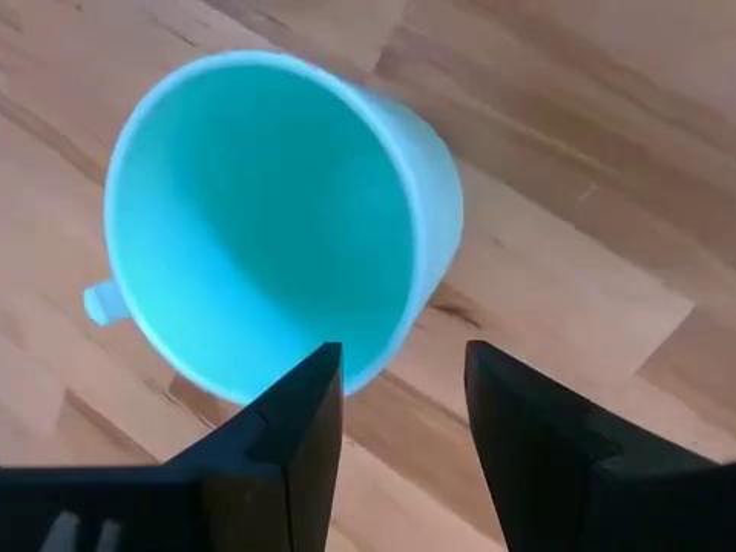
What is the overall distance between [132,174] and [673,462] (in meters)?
0.129

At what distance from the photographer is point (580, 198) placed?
182mm

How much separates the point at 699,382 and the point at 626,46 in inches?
4.95

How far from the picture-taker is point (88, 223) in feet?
0.821

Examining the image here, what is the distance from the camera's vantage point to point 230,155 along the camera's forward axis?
0.153 m

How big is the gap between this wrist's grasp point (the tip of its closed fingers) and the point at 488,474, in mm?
29

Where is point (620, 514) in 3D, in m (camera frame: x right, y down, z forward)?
(0.028, 0.026, 0.054)

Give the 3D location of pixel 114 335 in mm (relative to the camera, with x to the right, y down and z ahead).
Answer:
(-137, 32, 264)

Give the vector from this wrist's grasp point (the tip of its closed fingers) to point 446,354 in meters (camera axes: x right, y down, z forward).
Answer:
(0.025, 0.015, 0.103)

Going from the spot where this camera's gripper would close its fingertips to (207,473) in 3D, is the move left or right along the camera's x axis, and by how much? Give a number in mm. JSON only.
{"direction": "left", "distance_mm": 20}

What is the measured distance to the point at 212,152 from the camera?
145 millimetres

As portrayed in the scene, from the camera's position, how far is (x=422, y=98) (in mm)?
189

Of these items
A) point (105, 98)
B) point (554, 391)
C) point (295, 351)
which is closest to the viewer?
point (554, 391)

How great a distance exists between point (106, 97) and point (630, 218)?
0.762 ft

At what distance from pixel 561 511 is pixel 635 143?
0.488 feet

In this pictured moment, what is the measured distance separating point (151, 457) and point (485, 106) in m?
0.255

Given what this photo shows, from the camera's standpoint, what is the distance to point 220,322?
0.487 ft

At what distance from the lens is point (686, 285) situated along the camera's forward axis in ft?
0.590

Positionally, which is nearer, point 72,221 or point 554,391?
point 554,391

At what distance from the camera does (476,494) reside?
22.6cm

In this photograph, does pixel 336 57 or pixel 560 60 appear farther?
pixel 336 57

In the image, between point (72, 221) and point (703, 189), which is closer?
point (703, 189)

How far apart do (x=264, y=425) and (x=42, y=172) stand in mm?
254

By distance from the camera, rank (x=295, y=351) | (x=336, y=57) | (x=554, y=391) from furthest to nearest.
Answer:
1. (x=336, y=57)
2. (x=295, y=351)
3. (x=554, y=391)

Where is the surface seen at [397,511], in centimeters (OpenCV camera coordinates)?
(1.5, 11.5, 24.1)

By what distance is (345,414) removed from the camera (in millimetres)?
235

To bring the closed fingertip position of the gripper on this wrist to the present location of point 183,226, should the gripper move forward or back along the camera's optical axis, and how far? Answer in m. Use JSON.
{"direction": "forward", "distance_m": 0.037}
